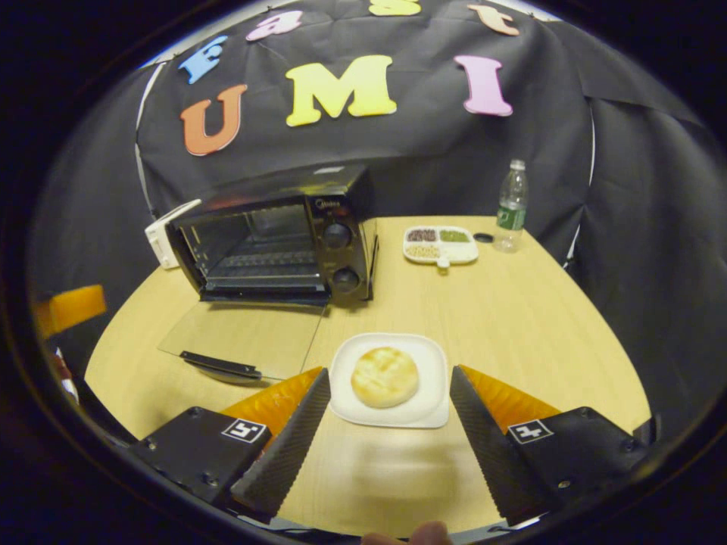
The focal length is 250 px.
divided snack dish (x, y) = 439,244
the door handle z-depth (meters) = 0.25
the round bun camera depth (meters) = 0.23
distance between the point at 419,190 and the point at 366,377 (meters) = 0.65
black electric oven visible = Yes.
